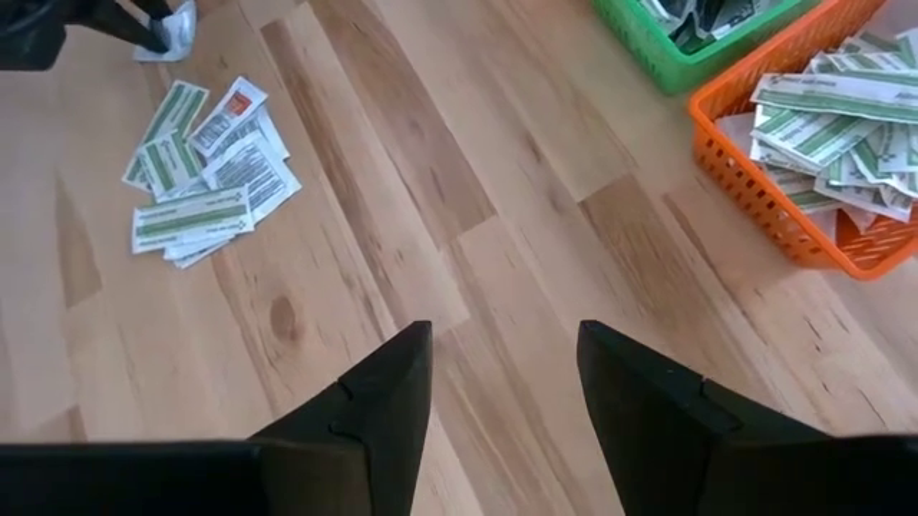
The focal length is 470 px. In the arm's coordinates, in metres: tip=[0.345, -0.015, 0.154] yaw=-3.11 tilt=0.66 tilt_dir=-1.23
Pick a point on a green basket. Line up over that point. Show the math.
Green basket: at (680, 70)
Spot straight below the gripper: (552, 365)
Gap right in the image ≈ 0.076 m
Gap up in the image ≈ 0.149 m
Image right, in the arm's axes = (cos(yaw), sin(yaw)) = (cos(-3.11), sin(-3.11)) = (-1.000, -0.032)
Image up, in the arm's axes = (-sin(yaw), cos(yaw)) = (0.032, -1.000)
Move = gap right × image right + gap up × image up = 0.076 × (-1.000, -0.032) + 0.149 × (0.032, -1.000) = (-0.071, -0.151) m
New position = tip + move = (0.345, -0.015) + (-0.071, -0.151) = (0.274, -0.166) m
Distance to move = √((-0.071)² + (-0.151)²) = 0.167 m
Lined up before moving (within 0.02 m)? 0.167 ≥ 0.02, so no
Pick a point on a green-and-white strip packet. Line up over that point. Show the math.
Green-and-white strip packet: at (182, 221)
Spot straight below the gripper: (552, 365)
Gap right in the image ≈ -0.249 m
Gap up in the image ≈ 0.098 m
Image right, in the arm's axes = (cos(yaw), sin(yaw)) = (cos(-3.11), sin(-3.11)) = (-1.000, -0.032)
Image up, in the arm's axes = (-sin(yaw), cos(yaw)) = (0.032, -1.000)
Move = gap right × image right + gap up × image up = -0.249 × (-1.000, -0.032) + 0.098 × (0.032, -1.000) = (0.252, -0.090) m
New position = tip + move = (0.345, -0.015) + (0.252, -0.090) = (0.597, -0.105) m
Distance to move = √(0.252² + (-0.090)²) = 0.268 m
Lined up before moving (within 0.02 m)? 0.268 ≥ 0.02, so no
